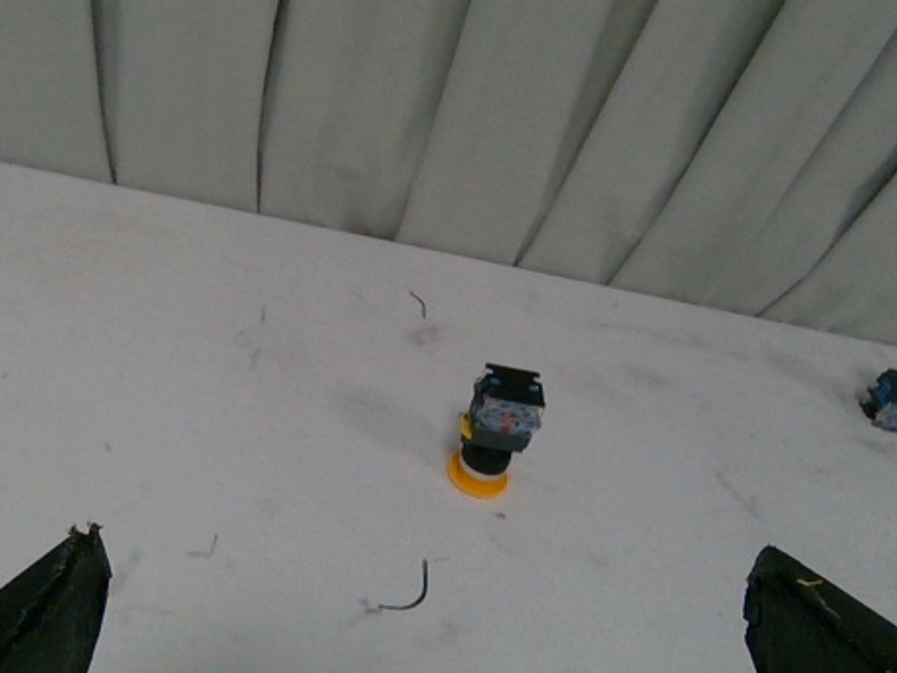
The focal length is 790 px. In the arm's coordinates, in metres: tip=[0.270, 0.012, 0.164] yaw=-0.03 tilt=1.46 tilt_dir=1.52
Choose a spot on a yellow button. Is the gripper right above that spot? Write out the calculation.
Yellow button: at (494, 432)
Spot straight below the gripper: below the picture
Error right in the picture ≈ 0.113 m
Error up in the picture ≈ 0.267 m
Picture right, in the arm's axes = (cos(yaw), sin(yaw)) = (cos(-0.03), sin(-0.03)) = (1.000, -0.030)
Picture up, in the arm's axes = (-sin(yaw), cos(yaw)) = (0.030, 1.000)
Move = error right × picture right + error up × picture up = 0.113 × (1.000, -0.030) + 0.267 × (0.030, 1.000) = (0.121, 0.264) m
New position = tip + move = (0.270, 0.012) + (0.121, 0.264) = (0.391, 0.276) m
Length of the move = √(0.121² + 0.264²) = 0.290 m
Lined up (within 0.02 m)? 0.290 ≥ 0.02, so no
